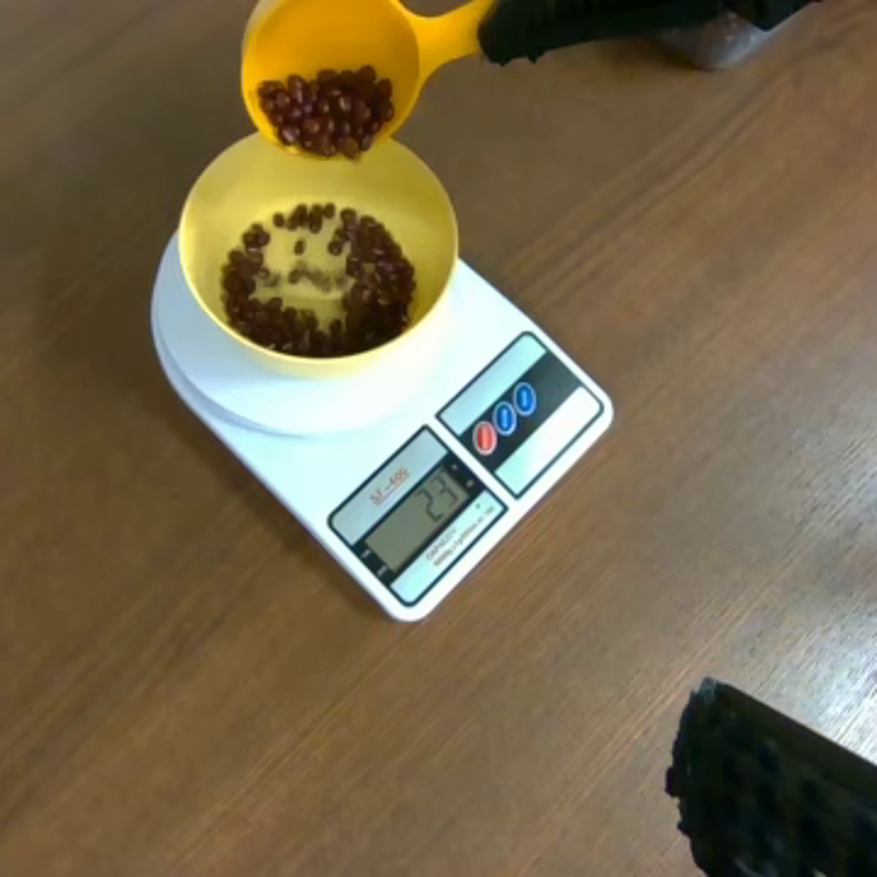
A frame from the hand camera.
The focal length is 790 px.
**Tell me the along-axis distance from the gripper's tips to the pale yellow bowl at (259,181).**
320 millimeters.

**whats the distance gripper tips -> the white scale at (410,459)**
282 millimeters.

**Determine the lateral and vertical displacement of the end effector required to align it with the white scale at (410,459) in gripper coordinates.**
Right by 41 millimeters; down by 101 millimeters.

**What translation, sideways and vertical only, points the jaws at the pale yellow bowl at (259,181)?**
Left by 30 millimeters; up by 17 millimeters.

